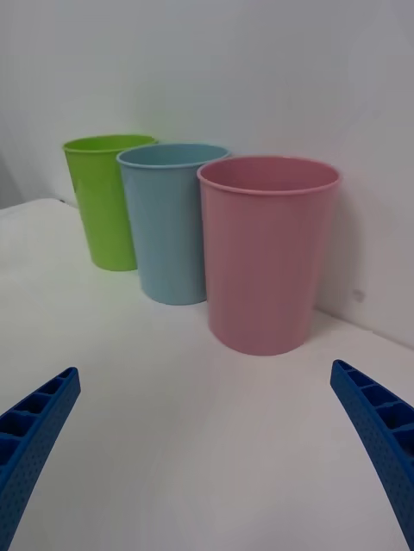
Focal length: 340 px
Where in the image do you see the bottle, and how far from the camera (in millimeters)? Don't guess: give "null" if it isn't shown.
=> null
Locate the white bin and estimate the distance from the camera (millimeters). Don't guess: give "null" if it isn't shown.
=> null
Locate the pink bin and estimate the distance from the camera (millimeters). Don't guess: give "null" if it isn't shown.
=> (269, 254), 367 mm
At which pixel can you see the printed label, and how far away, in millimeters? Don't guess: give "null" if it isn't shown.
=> null
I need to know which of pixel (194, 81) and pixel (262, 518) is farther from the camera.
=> Comparing how far pixel (194, 81) and pixel (262, 518) are from the camera, the farther is pixel (194, 81).
